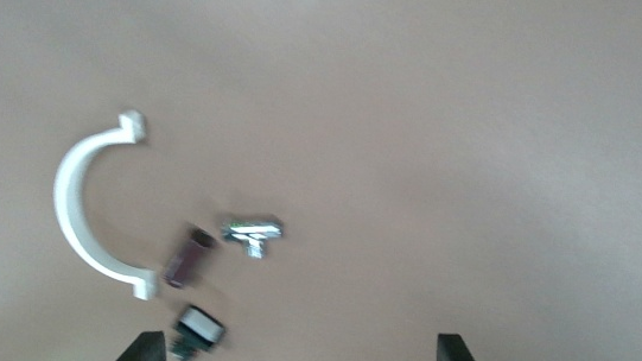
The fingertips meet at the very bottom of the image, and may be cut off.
(1) the move, not forward, that aims the claw at the white clip at <69, 197> in cm? Leave out the unit. Use signs: + is left and down.
Solution: [26.9, -2.1]
(2) Left or right of the claw is the metal fitting at <253, 233>?
Solution: left
(3) Looking at the image, does the dark block at <190, 259> sit to the right of the end effector?
Solution: No
